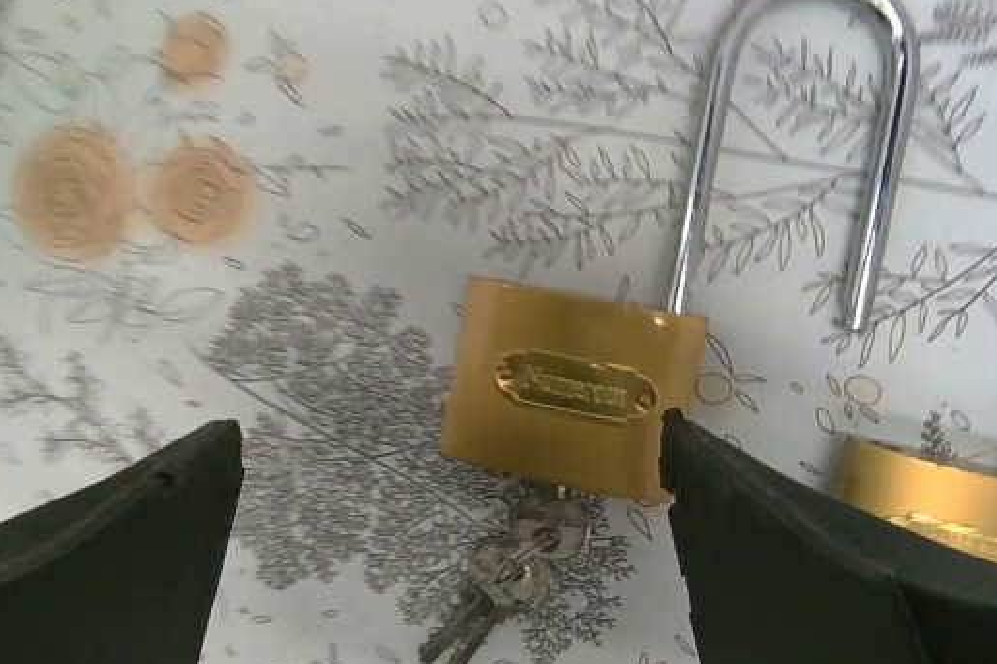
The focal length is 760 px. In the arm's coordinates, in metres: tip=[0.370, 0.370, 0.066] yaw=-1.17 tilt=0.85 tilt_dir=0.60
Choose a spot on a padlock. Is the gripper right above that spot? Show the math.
Padlock: at (566, 380)
Where the gripper would land: (483, 414)
Error right in the image ~ 0.019 m
Error up in the image ~ 0.009 m
Image right, in the arm's axes = (cos(yaw), sin(yaw)) = (cos(-1.17), sin(-1.17)) = (0.390, -0.921)
Image up, in the arm's axes = (-sin(yaw), cos(yaw)) = (0.921, 0.390)
Move = error right * image right + error up * image up = 0.019 * (0.390, -0.921) + 0.009 * (0.921, 0.390) = (0.016, -0.014) m
Target = tip + move = (0.370, 0.370) + (0.016, -0.014) = (0.386, 0.356) m
Distance to move = sqrt(0.016**2 + (-0.014)**2) = 0.021 m
Lined up (within 0.02 m)? 0.021 >= 0.02, so no
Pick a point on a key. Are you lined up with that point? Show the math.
Key: at (554, 521)
Where the gripper would land: (483, 414)
Error right in the image ~ 0.016 m
Error up in the image ~ -0.029 m
Image right, in the arm's axes = (cos(yaw), sin(yaw)) = (cos(-1.17), sin(-1.17)) = (0.390, -0.921)
Image up, in the arm's axes = (-sin(yaw), cos(yaw)) = (0.921, 0.390)
Move = error right * image right + error up * image up = 0.016 * (0.390, -0.921) + (-0.029) * (0.921, 0.390) = (-0.020, -0.026) m
Target = tip + move = (0.370, 0.370) + (-0.020, -0.026) = (0.350, 0.344) m
Distance to move = sqrt((-0.020)**2 + (-0.026)**2) = 0.033 m
Lined up (within 0.02 m)? 0.033 >= 0.02, so no
